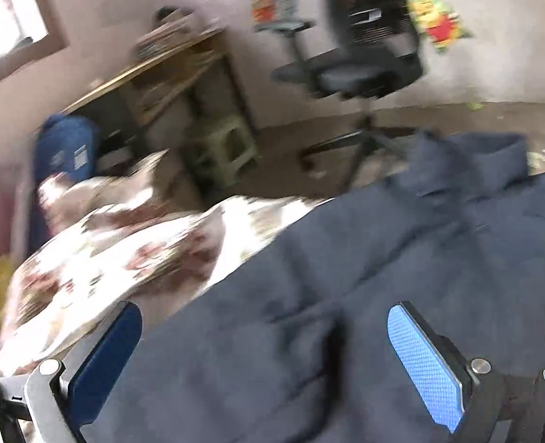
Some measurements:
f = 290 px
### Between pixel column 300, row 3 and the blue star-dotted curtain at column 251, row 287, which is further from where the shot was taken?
No blue star-dotted curtain in view

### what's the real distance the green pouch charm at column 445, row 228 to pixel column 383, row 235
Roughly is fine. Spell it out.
Not in the image

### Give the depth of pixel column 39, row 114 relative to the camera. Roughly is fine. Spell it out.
Sixty-eight centimetres

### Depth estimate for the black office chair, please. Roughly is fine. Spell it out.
Sixty-nine centimetres

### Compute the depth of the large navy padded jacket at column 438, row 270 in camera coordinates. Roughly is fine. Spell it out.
Twenty-eight centimetres

